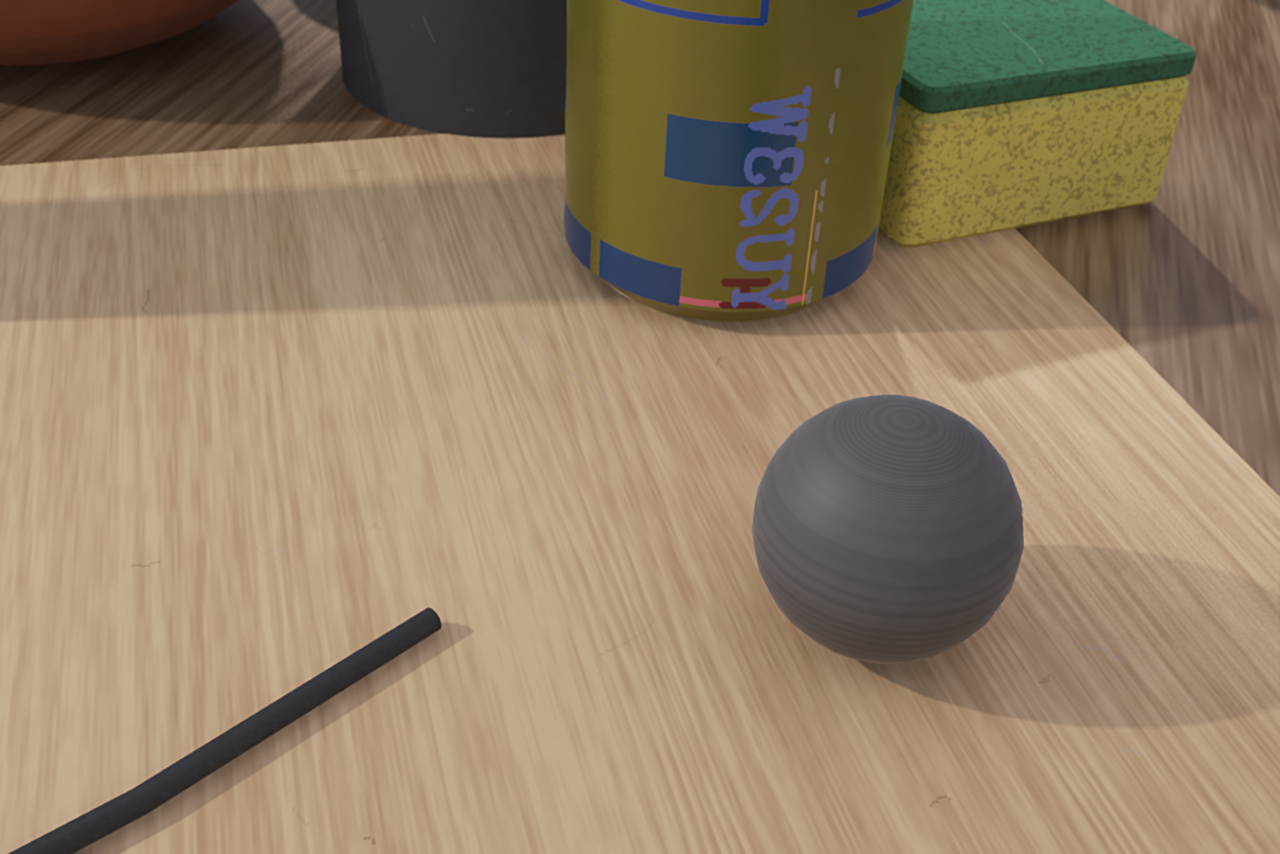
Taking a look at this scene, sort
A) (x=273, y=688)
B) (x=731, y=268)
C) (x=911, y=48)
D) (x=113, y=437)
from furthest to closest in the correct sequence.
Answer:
(x=911, y=48)
(x=731, y=268)
(x=113, y=437)
(x=273, y=688)

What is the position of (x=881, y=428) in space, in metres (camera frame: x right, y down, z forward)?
(0.034, 0.000, 0.204)

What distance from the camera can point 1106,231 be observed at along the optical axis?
0.34 metres

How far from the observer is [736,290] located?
0.29m

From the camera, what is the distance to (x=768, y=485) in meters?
0.21

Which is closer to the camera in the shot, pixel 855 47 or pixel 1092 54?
pixel 855 47

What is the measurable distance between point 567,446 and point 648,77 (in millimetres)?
70

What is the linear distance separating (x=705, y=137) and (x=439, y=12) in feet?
0.36

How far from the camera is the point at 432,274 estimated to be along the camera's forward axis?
31.1 cm

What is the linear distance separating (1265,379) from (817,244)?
94mm

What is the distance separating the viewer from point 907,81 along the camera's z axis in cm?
31.1

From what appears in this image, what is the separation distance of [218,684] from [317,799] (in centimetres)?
2.7

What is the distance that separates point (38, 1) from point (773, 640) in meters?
0.24

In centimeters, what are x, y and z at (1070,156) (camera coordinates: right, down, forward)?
(9.8, -6.1, 33.1)

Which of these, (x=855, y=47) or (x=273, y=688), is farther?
(x=855, y=47)

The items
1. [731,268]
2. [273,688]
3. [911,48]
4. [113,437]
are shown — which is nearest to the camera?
[273,688]

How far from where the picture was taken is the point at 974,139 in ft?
1.04

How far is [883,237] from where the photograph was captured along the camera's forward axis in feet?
1.09

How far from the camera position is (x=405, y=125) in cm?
37.2

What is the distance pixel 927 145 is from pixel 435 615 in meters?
0.16

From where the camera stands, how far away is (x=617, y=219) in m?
0.29

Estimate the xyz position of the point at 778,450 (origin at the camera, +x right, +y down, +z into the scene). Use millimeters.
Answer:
(21, 4, 217)

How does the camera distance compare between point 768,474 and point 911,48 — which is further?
point 911,48
